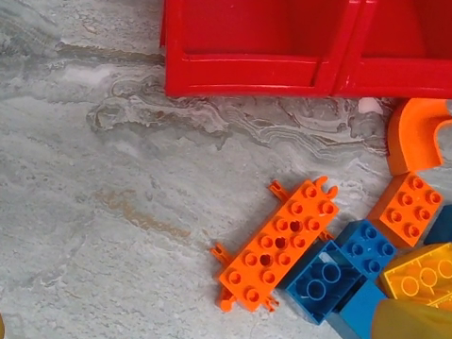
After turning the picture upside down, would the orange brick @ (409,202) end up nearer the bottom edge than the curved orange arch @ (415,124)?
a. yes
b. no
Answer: b
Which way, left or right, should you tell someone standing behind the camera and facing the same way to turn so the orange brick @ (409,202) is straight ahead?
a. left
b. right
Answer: b
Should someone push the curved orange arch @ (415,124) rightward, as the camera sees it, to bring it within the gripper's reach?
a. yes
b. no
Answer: b
